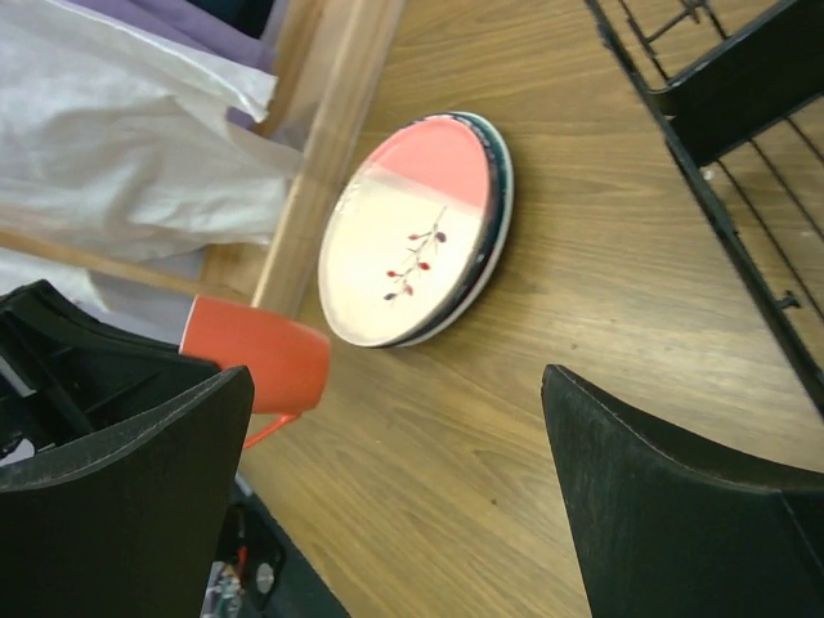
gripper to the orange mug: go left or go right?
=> left
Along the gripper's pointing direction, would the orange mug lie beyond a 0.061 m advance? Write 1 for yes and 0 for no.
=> 1
